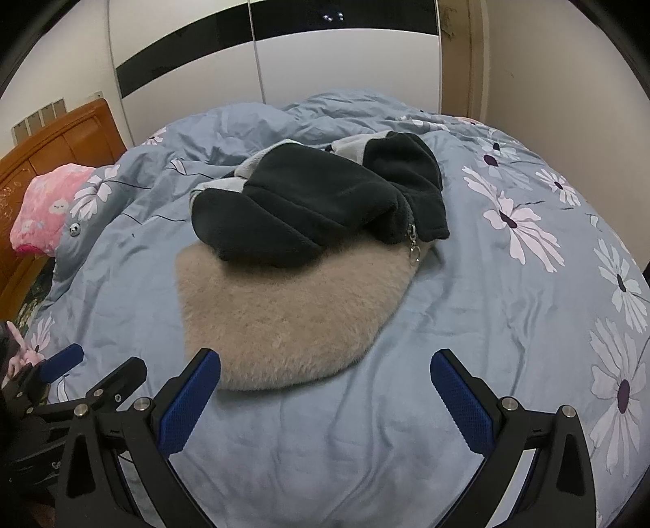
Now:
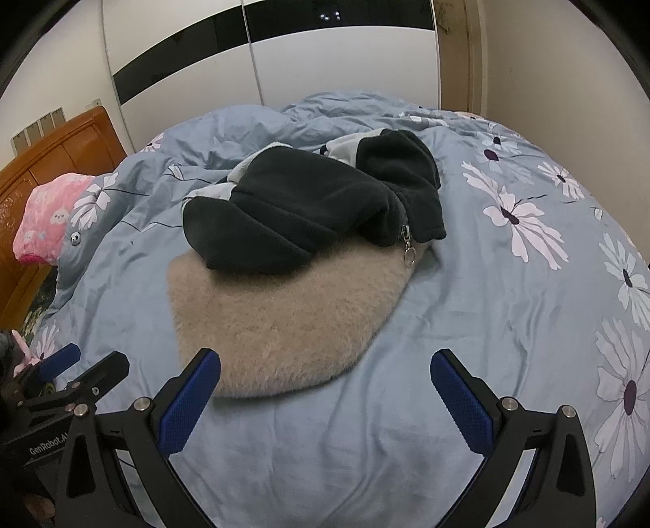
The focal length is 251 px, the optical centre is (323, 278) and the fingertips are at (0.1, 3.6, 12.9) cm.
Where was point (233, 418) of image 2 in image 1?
[239, 411]
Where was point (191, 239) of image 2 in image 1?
[200, 231]
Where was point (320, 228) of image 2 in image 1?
[331, 223]
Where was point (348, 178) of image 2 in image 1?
[358, 176]
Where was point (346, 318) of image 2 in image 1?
[355, 311]
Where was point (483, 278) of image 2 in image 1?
[483, 277]
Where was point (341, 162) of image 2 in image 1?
[350, 161]
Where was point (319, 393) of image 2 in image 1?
[326, 385]
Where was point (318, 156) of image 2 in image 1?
[328, 154]
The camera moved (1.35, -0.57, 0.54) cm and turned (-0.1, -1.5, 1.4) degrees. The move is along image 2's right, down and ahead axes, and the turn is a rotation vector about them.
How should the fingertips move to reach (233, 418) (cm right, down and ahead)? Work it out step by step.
Same point in image 1: (239, 411)
Lens distortion: too large to triangulate
Depth by eye ~ 19.8 cm
Right of the camera ~ -8.5 cm
Down from the camera ~ 13.1 cm
Offset = (right, down, depth) - fingertips = (-8.5, 13.1, 19.8) - (0.1, 3.6, 12.9) = (-8.6, 9.5, 6.9) cm
Between the fingers? no
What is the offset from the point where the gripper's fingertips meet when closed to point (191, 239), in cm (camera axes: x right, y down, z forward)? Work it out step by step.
Same point in image 1: (200, 231)
Lens distortion: too large to triangulate
Depth by eye ~ 19.8 cm
Right of the camera ~ -11.7 cm
Down from the camera ~ -3.4 cm
Offset = (right, down, depth) - fingertips = (-11.7, -3.4, 19.8) - (0.1, 3.6, 12.9) = (-11.8, -7.0, 6.9) cm
Between the fingers? no
